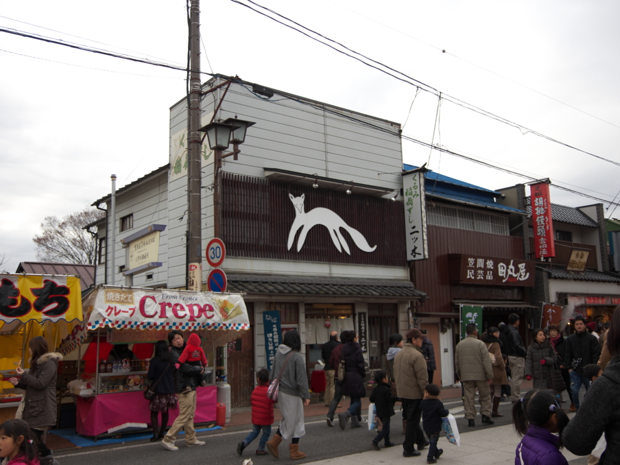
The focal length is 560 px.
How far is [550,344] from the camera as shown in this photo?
35.8 ft

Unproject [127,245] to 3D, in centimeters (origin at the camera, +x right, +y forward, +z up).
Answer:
(-523, 1597, -38)

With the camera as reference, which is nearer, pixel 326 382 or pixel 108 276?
pixel 326 382

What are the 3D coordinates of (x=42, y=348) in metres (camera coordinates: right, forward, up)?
(-3.61, 7.51, -1.56)

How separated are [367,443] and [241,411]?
5614 millimetres

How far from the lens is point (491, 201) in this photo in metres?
23.8

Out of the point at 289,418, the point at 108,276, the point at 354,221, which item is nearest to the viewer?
the point at 289,418

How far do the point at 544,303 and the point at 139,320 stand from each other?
17.7 metres

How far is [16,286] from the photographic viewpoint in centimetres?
893

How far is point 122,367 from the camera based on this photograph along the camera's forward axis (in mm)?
10725

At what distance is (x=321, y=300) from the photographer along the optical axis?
53.5ft

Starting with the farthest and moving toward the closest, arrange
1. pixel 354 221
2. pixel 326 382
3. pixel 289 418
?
pixel 354 221 > pixel 326 382 > pixel 289 418

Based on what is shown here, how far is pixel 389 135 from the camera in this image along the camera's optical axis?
63.6 feet

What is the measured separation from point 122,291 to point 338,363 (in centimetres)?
523

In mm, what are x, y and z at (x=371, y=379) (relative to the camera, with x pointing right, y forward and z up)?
(1893, 17118, -4537)

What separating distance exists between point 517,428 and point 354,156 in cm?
1469

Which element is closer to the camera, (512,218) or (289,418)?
(289,418)

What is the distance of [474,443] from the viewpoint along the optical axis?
8.98m

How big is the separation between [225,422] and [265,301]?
4.14 metres

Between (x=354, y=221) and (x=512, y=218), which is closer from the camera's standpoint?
(x=354, y=221)

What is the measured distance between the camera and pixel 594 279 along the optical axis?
2567 cm

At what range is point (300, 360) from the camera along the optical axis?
8.18 metres

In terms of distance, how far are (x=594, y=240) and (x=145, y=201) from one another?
21.9 meters
